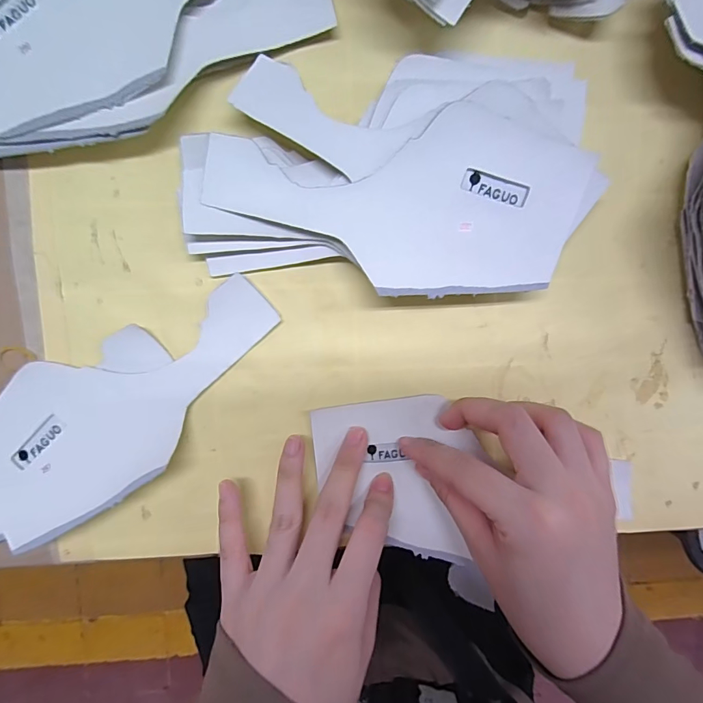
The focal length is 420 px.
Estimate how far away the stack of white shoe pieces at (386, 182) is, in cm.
22.1
